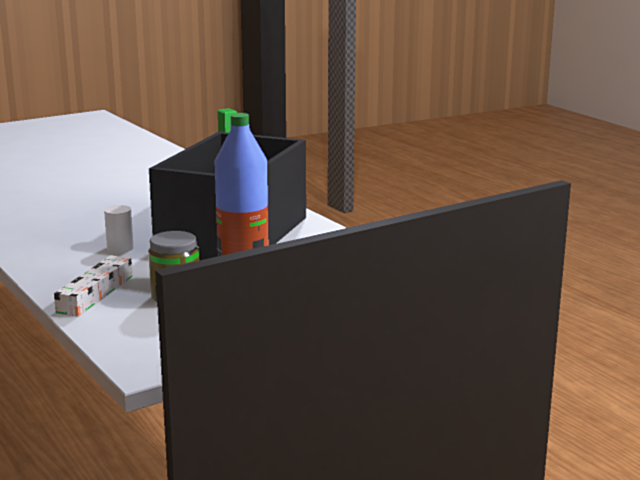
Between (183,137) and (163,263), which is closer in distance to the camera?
(163,263)

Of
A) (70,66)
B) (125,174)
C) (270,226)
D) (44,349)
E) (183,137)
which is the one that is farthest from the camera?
(183,137)

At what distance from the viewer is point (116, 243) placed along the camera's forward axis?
1947 millimetres

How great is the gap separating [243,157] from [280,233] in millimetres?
370

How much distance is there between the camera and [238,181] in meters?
1.679

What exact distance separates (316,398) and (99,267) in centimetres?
57.0

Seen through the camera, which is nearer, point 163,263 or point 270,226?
point 163,263

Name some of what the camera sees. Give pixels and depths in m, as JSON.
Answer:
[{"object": "cylinder", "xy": [118, 228], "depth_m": 1.937}, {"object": "bottle", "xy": [241, 190], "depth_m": 1.684}]

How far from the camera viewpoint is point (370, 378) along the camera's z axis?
4.730ft

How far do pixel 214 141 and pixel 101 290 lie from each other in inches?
19.86

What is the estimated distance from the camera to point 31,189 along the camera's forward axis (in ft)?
7.675

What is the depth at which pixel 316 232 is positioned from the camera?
206.5 cm

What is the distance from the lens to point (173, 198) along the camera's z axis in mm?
1895

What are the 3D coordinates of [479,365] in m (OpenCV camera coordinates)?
(0.246, 0.193, 1.563)

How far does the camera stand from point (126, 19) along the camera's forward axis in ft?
15.924

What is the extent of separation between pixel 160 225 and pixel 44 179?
2.017 ft

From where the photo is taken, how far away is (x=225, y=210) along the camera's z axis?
170.4 cm

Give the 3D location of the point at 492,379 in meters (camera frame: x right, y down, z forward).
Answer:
(0.270, 0.218, 1.589)
